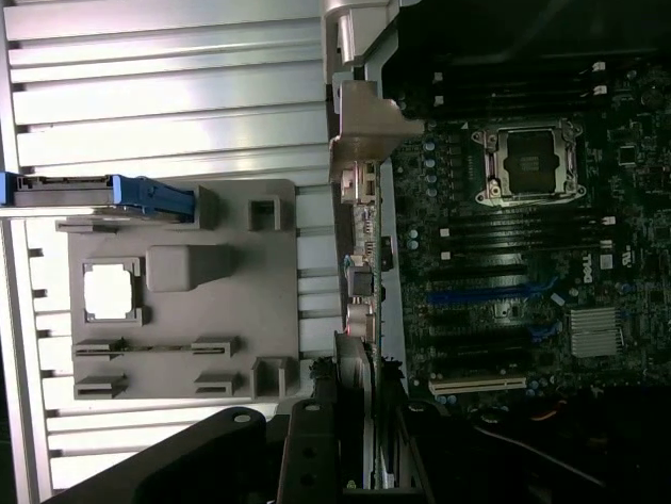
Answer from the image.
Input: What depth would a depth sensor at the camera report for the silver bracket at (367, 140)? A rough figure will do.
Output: 13 centimetres
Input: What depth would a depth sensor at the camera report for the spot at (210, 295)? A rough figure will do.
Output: 40 centimetres
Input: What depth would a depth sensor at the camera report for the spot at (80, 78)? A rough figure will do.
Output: 40 centimetres
